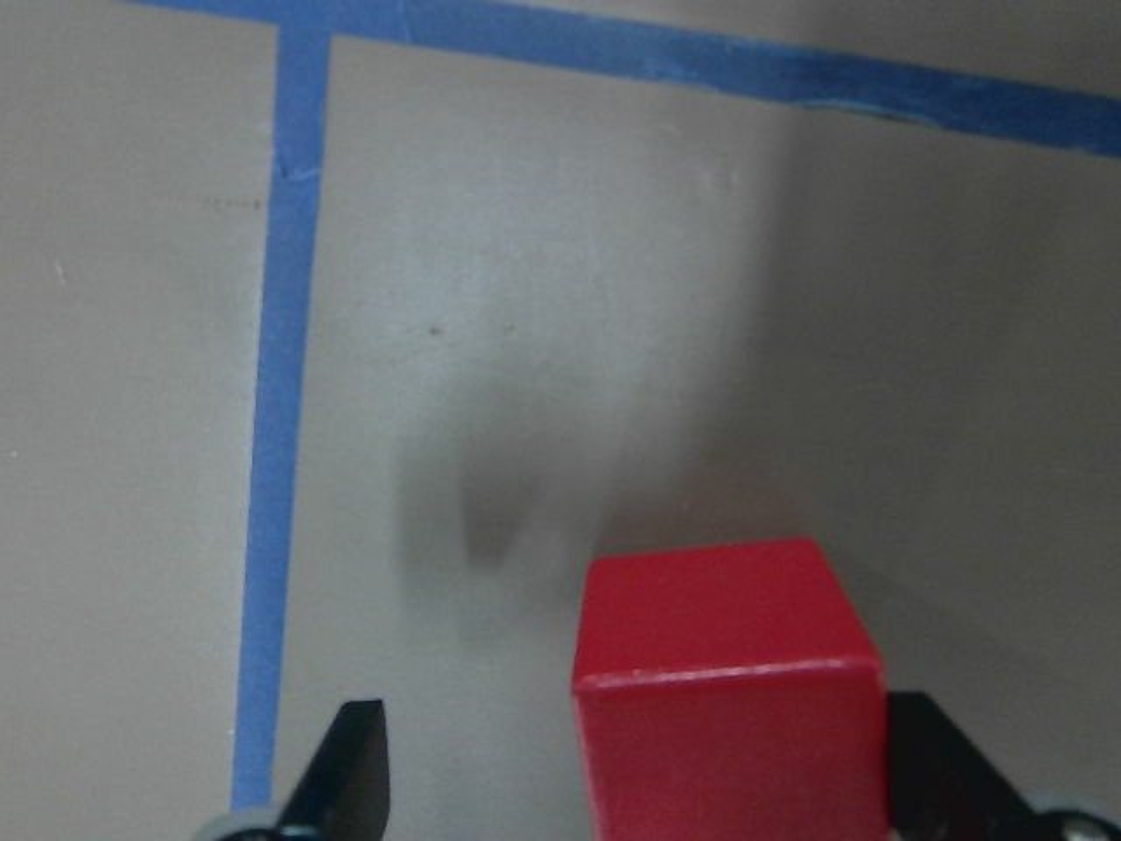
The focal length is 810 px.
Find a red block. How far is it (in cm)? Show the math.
Location: (729, 673)
Edge pixels: (575, 694), (883, 689)
Span in pixels = √((883 - 575)² + (694 - 689)²) = 308 px
True span ≈ 4.8 cm
Depth = focal length · true span / span in pixels = 810 · 4.8 / 308 = 12.6 cm
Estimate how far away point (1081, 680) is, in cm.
17.9
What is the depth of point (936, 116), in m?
0.151
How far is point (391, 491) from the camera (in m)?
0.179
